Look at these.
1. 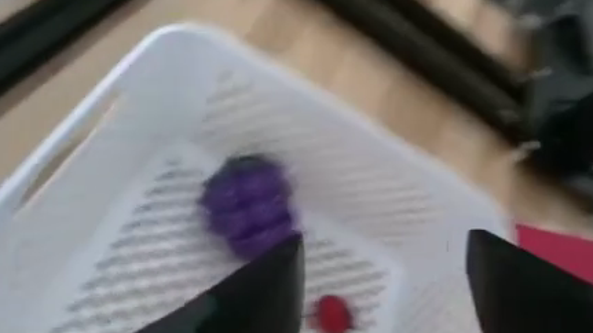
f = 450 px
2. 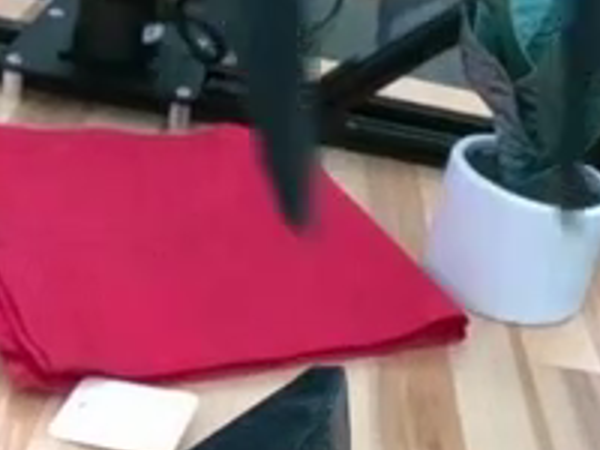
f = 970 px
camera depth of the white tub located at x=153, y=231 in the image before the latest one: 236 millimeters.
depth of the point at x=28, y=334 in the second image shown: 430 millimeters.
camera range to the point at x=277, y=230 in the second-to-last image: 222 millimeters.
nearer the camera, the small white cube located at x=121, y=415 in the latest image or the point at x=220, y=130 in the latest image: The small white cube located at x=121, y=415 in the latest image.
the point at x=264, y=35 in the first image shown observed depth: 334 millimeters.
